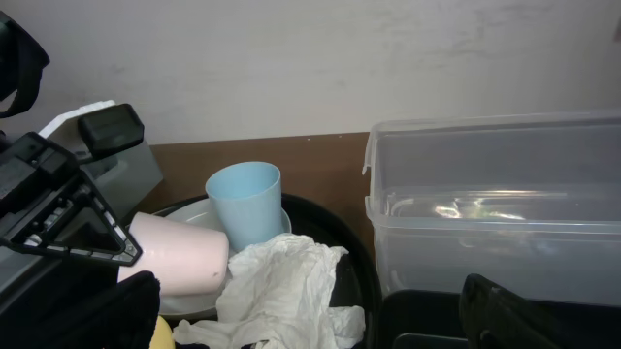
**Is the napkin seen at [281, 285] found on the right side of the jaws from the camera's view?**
nope

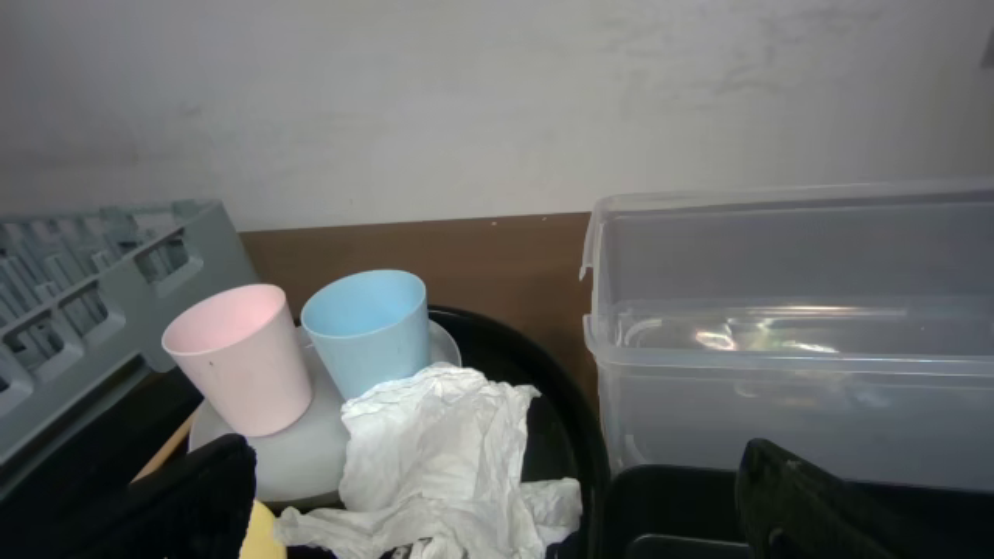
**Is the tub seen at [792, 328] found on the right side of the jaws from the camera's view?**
yep

